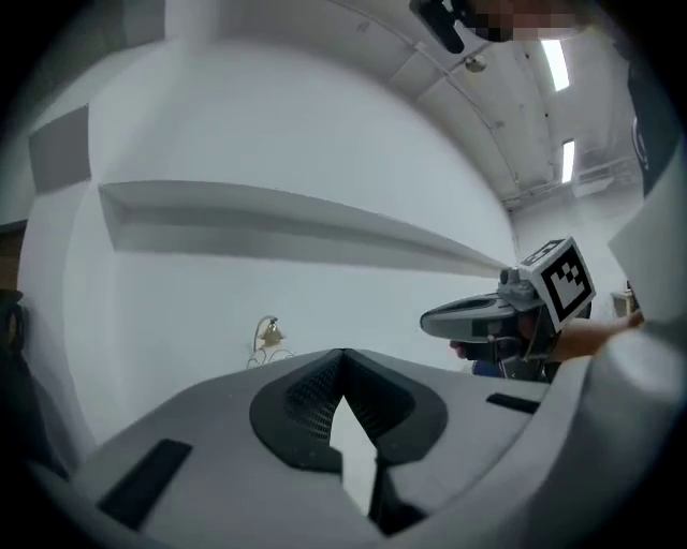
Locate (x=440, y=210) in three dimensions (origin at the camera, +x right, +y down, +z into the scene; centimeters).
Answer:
(52.2, -33.0, 76.0)

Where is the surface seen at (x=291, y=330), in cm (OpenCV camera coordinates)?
(-17.2, 19.6, 51.0)

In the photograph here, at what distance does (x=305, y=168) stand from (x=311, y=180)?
0.045 m

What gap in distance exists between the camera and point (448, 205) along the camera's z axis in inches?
32.60

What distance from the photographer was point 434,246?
90.6cm

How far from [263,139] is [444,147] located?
5.097 feet

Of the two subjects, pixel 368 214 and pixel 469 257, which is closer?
pixel 368 214

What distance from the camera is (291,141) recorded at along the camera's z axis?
41.2 centimetres

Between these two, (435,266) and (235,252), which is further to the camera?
(435,266)

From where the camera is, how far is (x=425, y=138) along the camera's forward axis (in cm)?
92.1

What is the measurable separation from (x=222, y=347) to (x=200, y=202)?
0.449 m

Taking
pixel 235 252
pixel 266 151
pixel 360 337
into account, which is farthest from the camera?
pixel 360 337

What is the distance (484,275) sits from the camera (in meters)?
1.480

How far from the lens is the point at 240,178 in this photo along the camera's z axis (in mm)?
334

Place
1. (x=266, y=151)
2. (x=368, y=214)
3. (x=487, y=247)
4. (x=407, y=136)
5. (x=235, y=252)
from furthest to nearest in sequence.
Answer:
1. (x=487, y=247)
2. (x=407, y=136)
3. (x=368, y=214)
4. (x=235, y=252)
5. (x=266, y=151)

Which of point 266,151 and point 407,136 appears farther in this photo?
point 407,136

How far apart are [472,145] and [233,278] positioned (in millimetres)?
2855

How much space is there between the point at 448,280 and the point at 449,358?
0.551m

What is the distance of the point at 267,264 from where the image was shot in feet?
1.666

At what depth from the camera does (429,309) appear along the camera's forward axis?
87.1cm

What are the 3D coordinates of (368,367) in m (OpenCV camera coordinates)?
(0.014, 0.051, 0.079)

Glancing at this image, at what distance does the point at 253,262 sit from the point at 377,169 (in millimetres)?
568

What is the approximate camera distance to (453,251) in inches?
39.69
